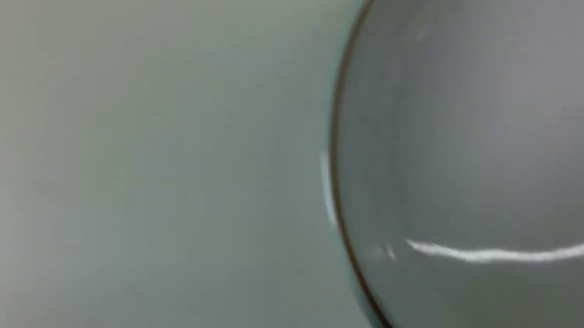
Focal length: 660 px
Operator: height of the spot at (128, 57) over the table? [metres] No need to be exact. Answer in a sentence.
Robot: It's 0.00 meters up.
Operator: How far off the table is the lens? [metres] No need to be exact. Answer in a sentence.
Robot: The camera is at 0.19 meters.
